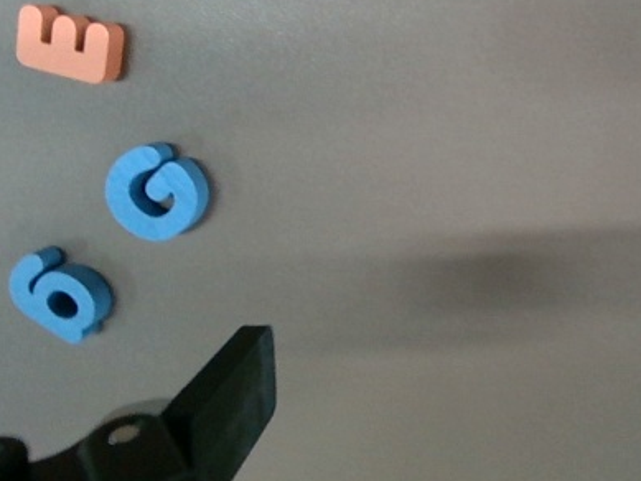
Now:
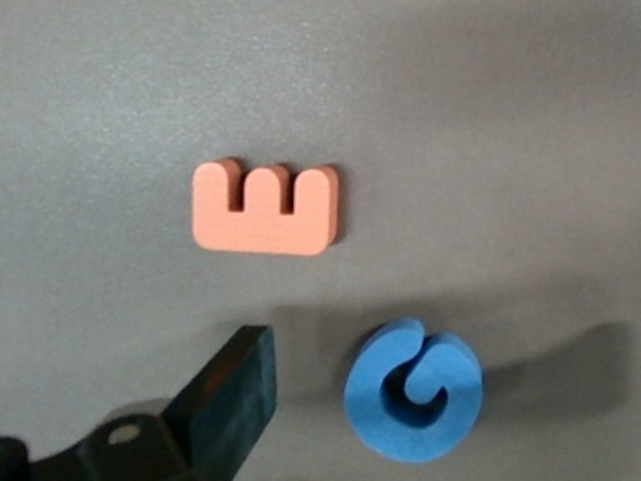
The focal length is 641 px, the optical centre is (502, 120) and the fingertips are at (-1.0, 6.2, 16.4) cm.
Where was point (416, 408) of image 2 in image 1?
[152, 202]
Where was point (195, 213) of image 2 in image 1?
[18, 38]
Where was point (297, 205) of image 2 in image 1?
[86, 47]
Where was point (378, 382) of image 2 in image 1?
[128, 179]
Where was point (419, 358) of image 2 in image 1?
[157, 169]
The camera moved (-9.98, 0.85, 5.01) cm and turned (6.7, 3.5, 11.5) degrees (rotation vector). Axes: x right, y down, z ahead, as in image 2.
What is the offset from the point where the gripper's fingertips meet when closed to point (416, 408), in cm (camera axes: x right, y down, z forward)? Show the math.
In image 1: (152, 202)
Lens distortion: small
Corrected for the turn = (152, 202) rotated by (-6.7, -3.5, -11.5) degrees = (121, 361)
Disparity in x = 121 - 416 = -295 px
Pixels from centre = 121 - 502 = -381 px
Depth = (focal length * move right - pixels from centre * move ahead) / disparity = (641 * (-9.98) - (-381) * 5.01) / (-295) = (-6397.18 - (-1908.81)) / (-295) = -4488.37 / (-295) = 15.2 cm
Right of the camera = (x - centre x) * depth / focal length = (416 - 502) * 15.2 / 641 = -2.0 cm
Down from the camera = (y - centre y) * depth / focal length = (408 - 120) * 15.2 / 641 = 6.8 cm
From the fingertips = (right, down, depth) - fingertips = (-2.0, 6.8, 15.2) - (-1.0, 6.2, 16.4) = (-1.0, 0.6, -1.2) cm
If I closed now, would that point be between the fingertips? yes
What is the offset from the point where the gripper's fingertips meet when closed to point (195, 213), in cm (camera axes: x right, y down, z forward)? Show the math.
In image 1: (18, 38)
Lens distortion: small
Corrected for the turn = (18, 38) rotated by (-6.7, -3.5, -11.5) degrees = (-46, 218)
Disparity in x = -46 - 195 = -241 px
Pixels from centre = -46 - 502 = -548 px
Depth = (focal length * move right - pixels from centre * move ahead) / disparity = (641 * (-9.98) - (-548) * 5.01) / (-241) = (-6397.18 - (-2745.48)) / (-241) = -3651.7 / (-241) = 15.2 cm
Right of the camera = (x - centre x) * depth / focal length = (195 - 502) * 15.2 / 641 = -7.3 cm
Down from the camera = (y - centre y) * depth / focal length = (213 - 120) * 15.2 / 641 = 2.2 cm
From the fingertips = (right, down, depth) - fingertips = (-7.3, 2.2, 15.2) - (-1.0, 6.2, 16.4) = (-6.3, -4.0, -1.2) cm
If I closed now, would that point be between the fingertips? no
